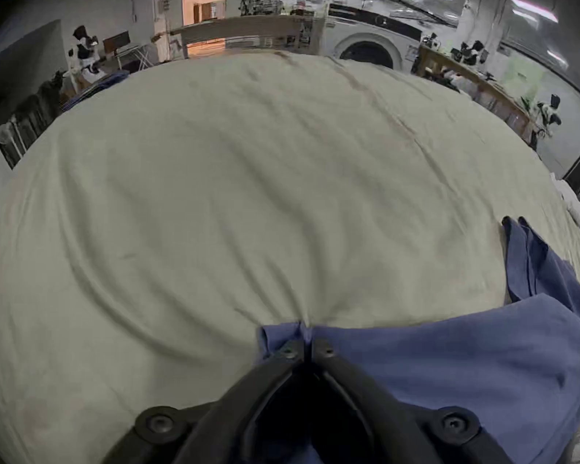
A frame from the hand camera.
> Estimate the camera's range to the spot at (397, 82).
0.391 metres
> closer to camera: the spot at (200, 76) or the spot at (412, 91)?
The spot at (200, 76)
> Could you estimate how far the spot at (286, 63) is from the camera?
0.381 metres
> what is distance between the spot at (413, 95) and the spot at (200, 76)
0.436 metres
